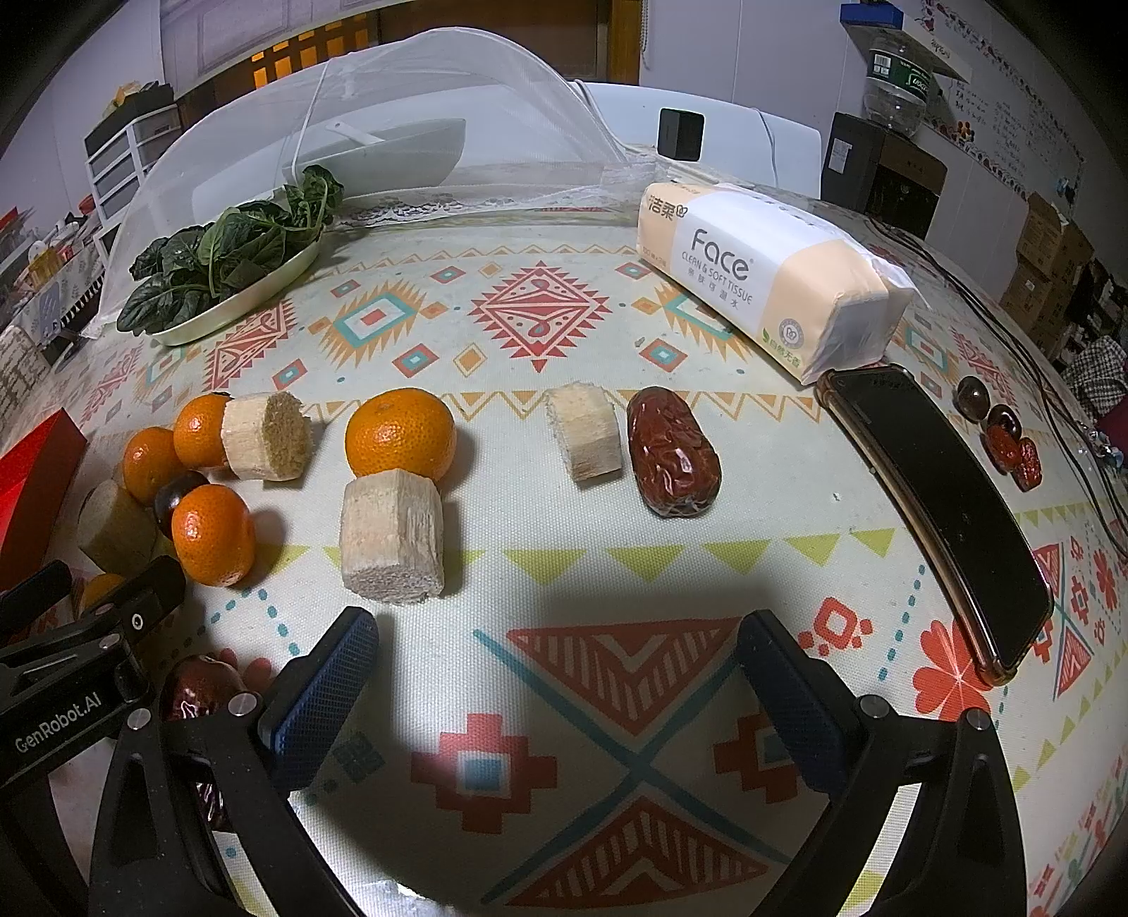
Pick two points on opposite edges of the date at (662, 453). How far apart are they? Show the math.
Real size ≈ 2.4 cm
Edge pixels: (631, 463), (707, 441)
Apparent size = √((707 − 631)² + (463 − 441)²) = 79 px
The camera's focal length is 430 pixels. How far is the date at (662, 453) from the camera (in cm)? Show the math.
Distance = focal length × real size ÷ apparent size = 430 × 2.4 ÷ 79 = 13.1 cm
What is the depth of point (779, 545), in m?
0.130
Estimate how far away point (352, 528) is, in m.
0.103
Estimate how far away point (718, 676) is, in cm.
10.6
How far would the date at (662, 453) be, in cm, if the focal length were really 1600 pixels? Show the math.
Distance = focal length × real size ÷ apparent size = 1600 × 2.4 ÷ 79 = 48.6 cm
